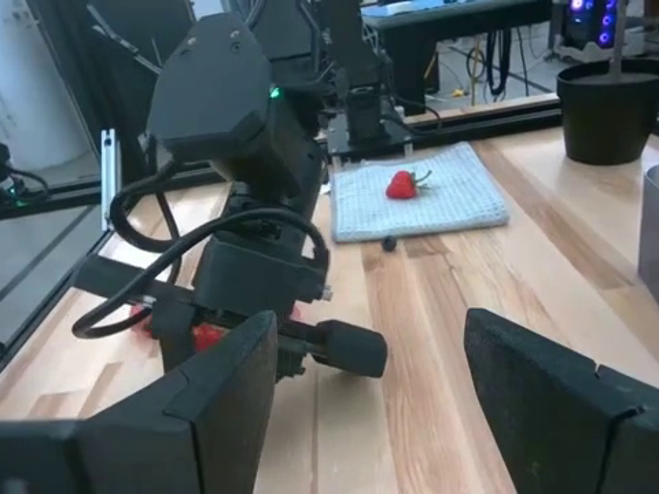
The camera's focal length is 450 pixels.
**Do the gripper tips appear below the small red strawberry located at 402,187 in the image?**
Yes.

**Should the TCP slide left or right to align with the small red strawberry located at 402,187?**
The answer is right.

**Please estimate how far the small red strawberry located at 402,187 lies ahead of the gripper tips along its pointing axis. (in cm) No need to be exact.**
Estimated 40cm.

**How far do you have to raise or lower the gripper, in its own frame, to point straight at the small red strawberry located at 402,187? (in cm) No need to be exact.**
It's 6cm down in the gripper's frame.

